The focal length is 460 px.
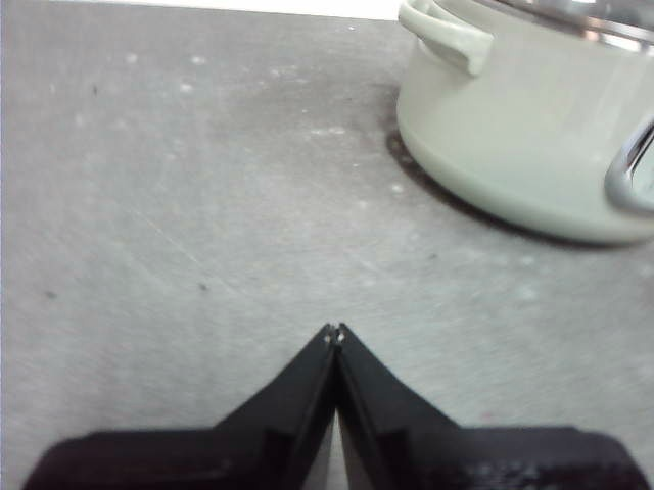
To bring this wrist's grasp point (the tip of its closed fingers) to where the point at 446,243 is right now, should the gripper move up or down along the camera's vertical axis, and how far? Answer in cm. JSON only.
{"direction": "up", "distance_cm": 2.8}

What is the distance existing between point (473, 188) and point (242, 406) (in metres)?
0.265

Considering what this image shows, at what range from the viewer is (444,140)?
319 millimetres

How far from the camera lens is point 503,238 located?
1.074ft

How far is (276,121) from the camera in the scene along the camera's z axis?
0.413 meters

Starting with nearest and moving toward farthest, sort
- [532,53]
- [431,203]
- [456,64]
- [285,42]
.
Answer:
[532,53], [456,64], [431,203], [285,42]

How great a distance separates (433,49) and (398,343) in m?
0.194

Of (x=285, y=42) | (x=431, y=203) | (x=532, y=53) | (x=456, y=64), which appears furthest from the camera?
(x=285, y=42)

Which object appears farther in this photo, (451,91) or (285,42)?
(285,42)

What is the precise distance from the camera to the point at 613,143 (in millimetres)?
260

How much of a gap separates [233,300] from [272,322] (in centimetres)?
2.5

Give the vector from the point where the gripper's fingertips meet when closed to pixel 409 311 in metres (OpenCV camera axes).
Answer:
(0.042, 0.011, 0.129)

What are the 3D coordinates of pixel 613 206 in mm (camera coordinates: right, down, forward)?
(170, -24, 284)

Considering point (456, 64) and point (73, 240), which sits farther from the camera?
point (456, 64)

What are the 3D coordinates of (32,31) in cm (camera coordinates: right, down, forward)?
(-32.0, -22.8, 49.0)

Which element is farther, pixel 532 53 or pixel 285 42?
pixel 285 42

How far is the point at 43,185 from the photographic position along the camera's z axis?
0.297m

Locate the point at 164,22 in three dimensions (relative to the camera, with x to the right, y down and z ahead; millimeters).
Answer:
(-207, -271, 567)

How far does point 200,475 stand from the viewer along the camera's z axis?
2.04 inches

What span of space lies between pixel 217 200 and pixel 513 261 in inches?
7.95

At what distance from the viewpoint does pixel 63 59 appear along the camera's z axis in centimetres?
44.6

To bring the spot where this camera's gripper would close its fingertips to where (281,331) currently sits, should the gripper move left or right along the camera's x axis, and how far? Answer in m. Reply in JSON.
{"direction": "left", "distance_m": 0.027}

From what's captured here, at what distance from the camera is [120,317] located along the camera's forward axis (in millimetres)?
230

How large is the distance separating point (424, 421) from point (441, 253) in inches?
9.18

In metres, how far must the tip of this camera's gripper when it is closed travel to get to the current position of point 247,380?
0.097

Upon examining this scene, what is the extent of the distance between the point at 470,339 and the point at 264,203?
0.525 feet

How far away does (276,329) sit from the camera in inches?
9.40
